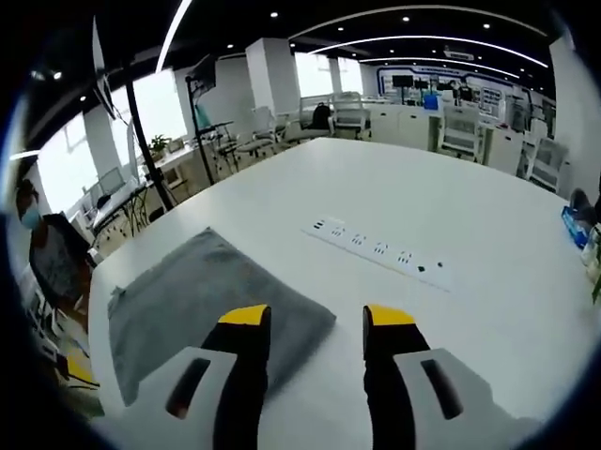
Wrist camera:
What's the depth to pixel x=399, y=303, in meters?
0.22 metres

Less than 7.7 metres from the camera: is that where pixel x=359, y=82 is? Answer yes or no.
yes

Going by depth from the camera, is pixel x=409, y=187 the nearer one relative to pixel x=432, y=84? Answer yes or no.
yes

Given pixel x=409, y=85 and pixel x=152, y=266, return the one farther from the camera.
pixel x=409, y=85

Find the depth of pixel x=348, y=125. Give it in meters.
2.40 metres

